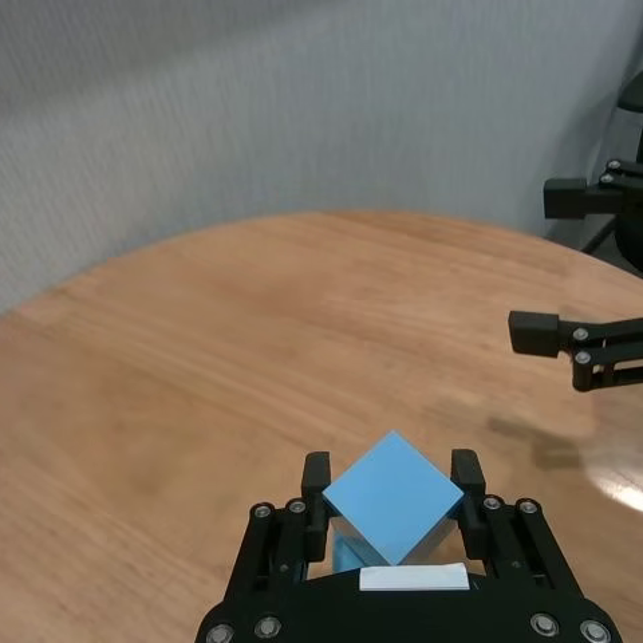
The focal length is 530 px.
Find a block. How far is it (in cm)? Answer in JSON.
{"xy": [393, 498], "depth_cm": 15.3}
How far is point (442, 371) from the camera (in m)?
0.316
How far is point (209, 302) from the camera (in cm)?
37.2
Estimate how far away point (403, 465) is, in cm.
15.9
